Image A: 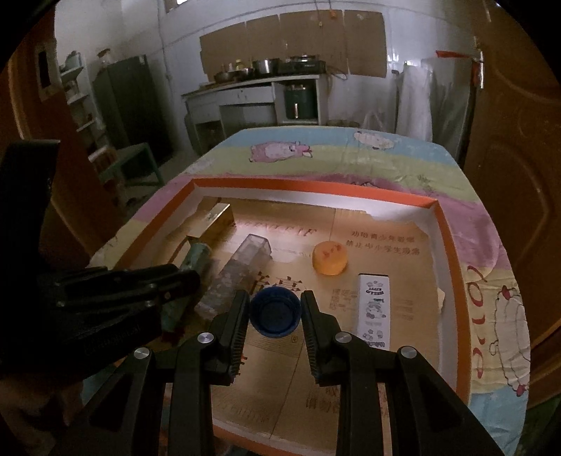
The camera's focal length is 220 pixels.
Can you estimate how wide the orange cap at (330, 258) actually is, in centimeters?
2.9 centimeters

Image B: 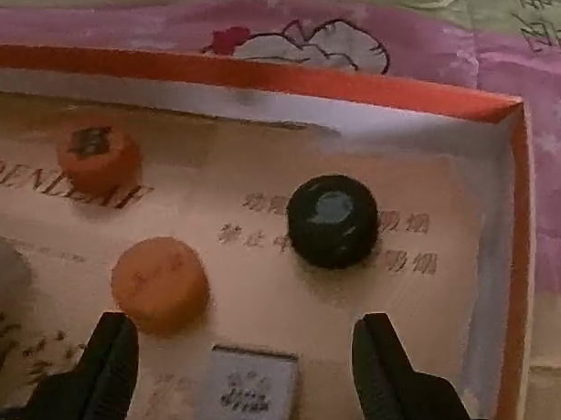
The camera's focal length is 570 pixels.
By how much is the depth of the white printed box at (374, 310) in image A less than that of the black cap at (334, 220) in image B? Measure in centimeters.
4.4 centimeters

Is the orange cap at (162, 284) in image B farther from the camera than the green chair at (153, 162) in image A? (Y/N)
N

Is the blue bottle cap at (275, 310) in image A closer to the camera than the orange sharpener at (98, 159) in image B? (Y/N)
Y

